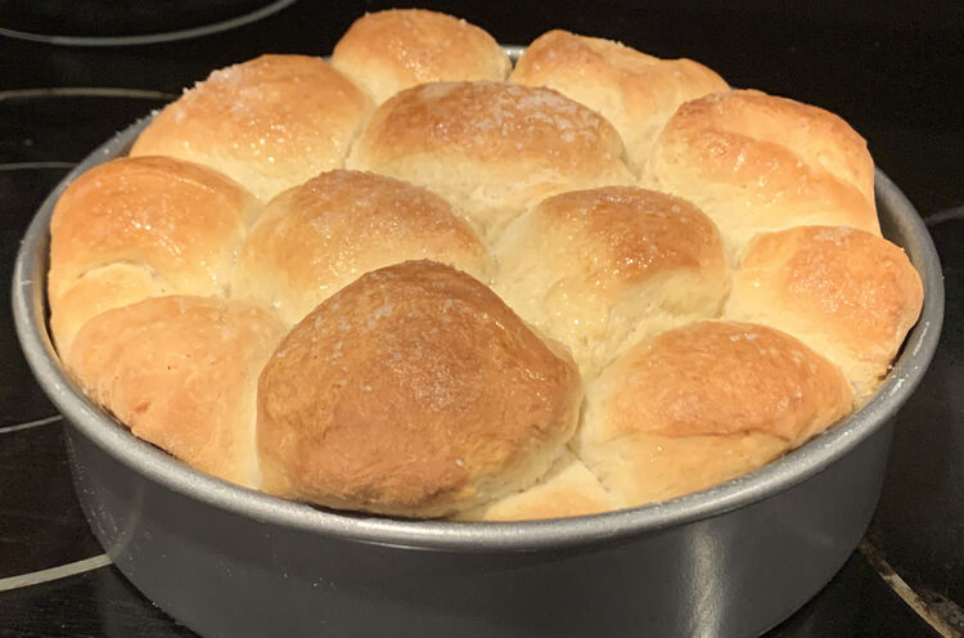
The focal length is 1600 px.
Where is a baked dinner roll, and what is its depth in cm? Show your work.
Location: (411, 398)
Edges: (260, 413), (579, 380)
Size in the image = √((579 − 260)² + (413 − 380)²) = 321 px
Real size ≈ 7.4 cm
Distance = focal length × real size ÷ size in the image = 1600 × 7.4 ÷ 321 = 36.9 cm
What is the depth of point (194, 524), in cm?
37.3
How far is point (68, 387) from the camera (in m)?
0.39
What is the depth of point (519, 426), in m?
0.37
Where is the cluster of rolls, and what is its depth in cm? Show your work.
Location: (480, 274)
Edges: (49, 274), (917, 274)
Size in the image = 917 − 49 = 868 px
Real size ≈ 22.3 cm
Distance = focal length × real size ÷ size in the image = 1600 × 22.3 ÷ 868 = 41.1 cm
